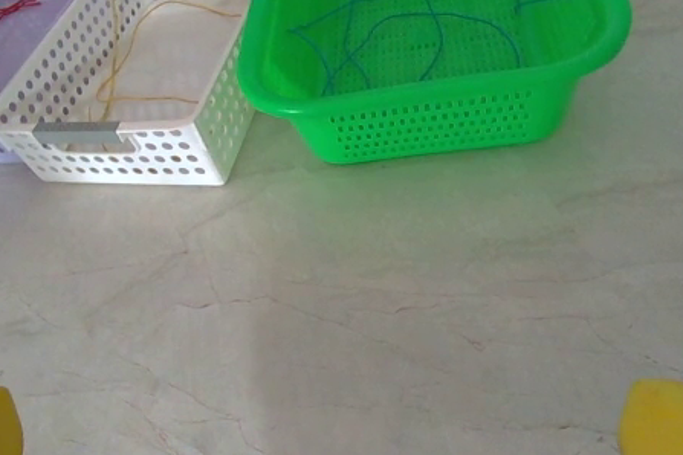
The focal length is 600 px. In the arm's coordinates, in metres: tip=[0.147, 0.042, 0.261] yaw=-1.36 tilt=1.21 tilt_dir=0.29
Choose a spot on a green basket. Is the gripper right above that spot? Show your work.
Green basket: pixel (437, 118)
Going straight down, the gripper lands: below the picture
Error right in the picture ≈ 0.047 m
Error up in the picture ≈ 0.277 m
Picture right, in the arm's axes = (cos(yaw), sin(yaw)) = (cos(-1.36), sin(-1.36)) = (0.209, -0.978)
Picture up, in the arm's axes = (-sin(yaw), cos(yaw)) = (0.978, 0.209)
Move = error right · picture right + error up · picture up = 0.047 · (0.209, -0.978) + 0.277 · (0.978, 0.209) = (0.281, 0.012) m
Goal = tip + move = (0.147, 0.042) + (0.281, 0.012) = (0.428, 0.054) m
Distance to move = √(0.281² + 0.012²) = 0.281 m
Lined up (within 0.02 m)? 0.281 ≥ 0.02, so no
